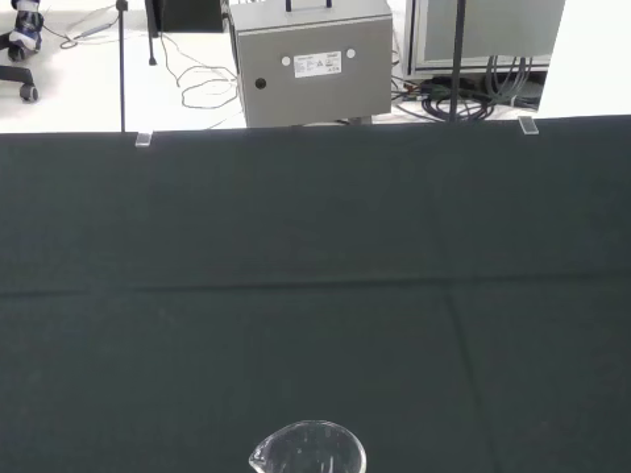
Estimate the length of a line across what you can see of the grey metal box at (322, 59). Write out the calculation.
Physical size ~ 40.2 cm
Opposite edges: (238, 66), (390, 54)
Size in the image = sqrt((390 - 238)**2 + (66 - 54)**2) = 152 px
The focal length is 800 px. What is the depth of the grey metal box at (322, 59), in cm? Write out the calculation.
Depth = focal length * physical size / size in the image = 800 * 40.2 / 152 = 211.6 cm
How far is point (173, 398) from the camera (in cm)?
68.5
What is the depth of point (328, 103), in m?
2.201
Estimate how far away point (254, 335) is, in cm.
74.7
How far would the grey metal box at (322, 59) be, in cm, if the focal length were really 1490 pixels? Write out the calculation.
Depth = focal length * physical size / size in the image = 1490 * 40.2 / 152 = 394.1 cm
